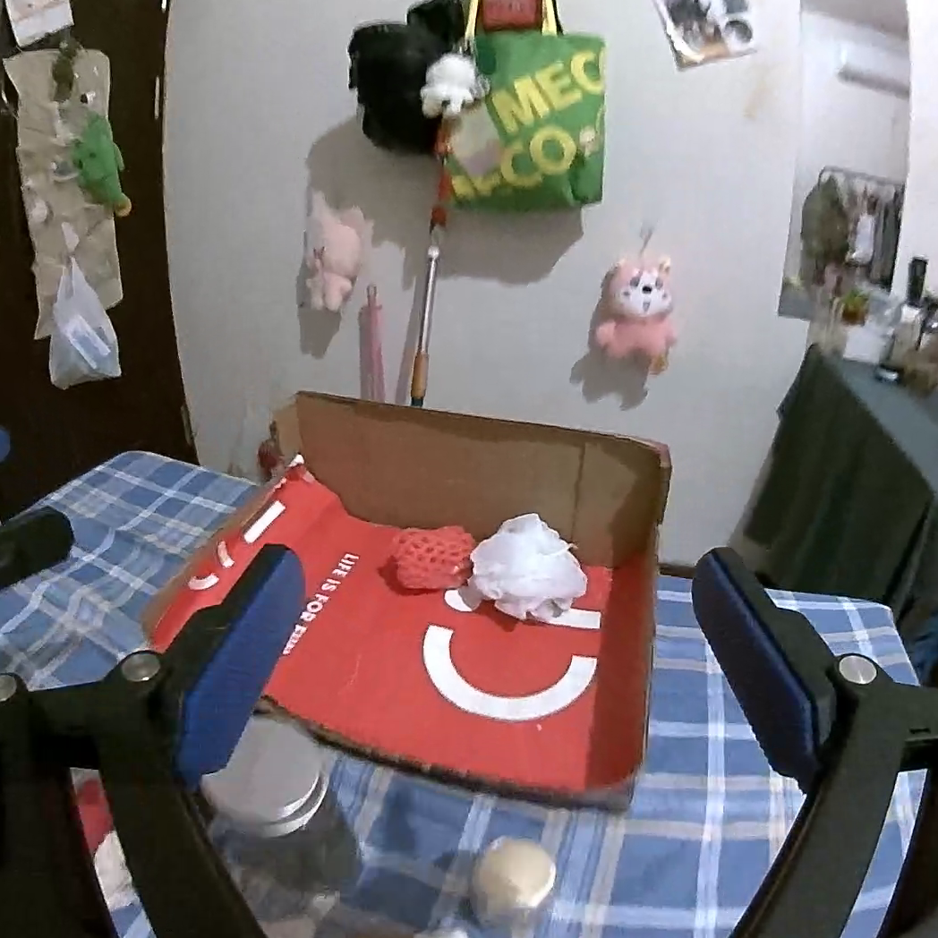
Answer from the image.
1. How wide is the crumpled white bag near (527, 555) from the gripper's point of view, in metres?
0.095 metres
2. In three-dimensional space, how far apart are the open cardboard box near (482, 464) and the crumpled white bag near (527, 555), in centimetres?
10.4 centimetres
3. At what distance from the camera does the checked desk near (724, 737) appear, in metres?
0.327 metres
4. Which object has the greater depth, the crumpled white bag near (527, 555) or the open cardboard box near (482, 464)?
The open cardboard box
